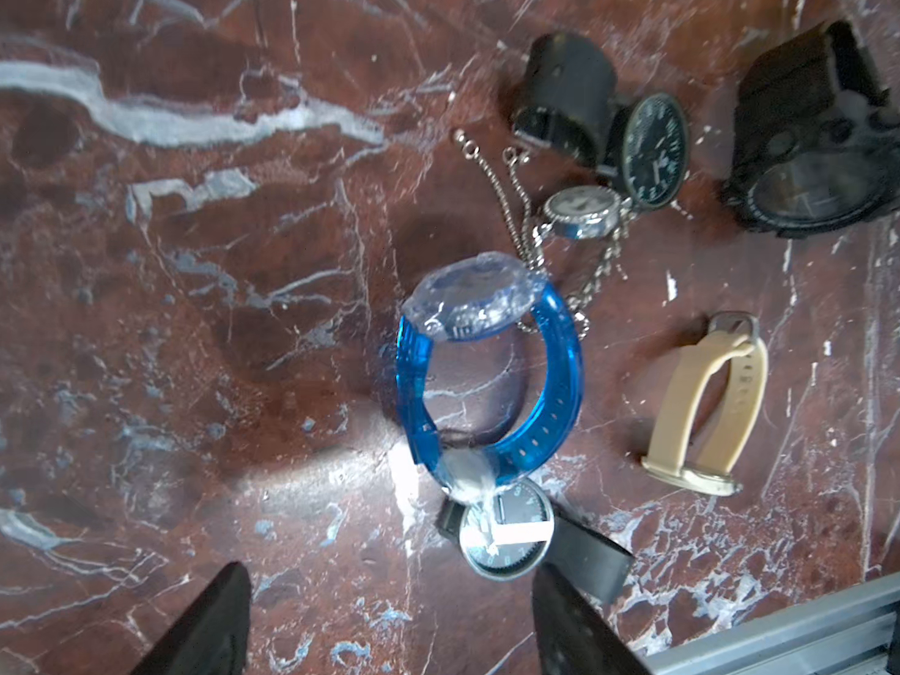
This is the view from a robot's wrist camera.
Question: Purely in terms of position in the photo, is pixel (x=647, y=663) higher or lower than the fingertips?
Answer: lower

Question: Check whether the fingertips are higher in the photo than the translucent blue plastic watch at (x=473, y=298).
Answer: no

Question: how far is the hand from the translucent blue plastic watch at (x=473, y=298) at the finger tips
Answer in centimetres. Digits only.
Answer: 7.3

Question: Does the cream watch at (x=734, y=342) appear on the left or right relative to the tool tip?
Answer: right

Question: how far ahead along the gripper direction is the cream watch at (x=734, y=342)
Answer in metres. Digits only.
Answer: 0.097

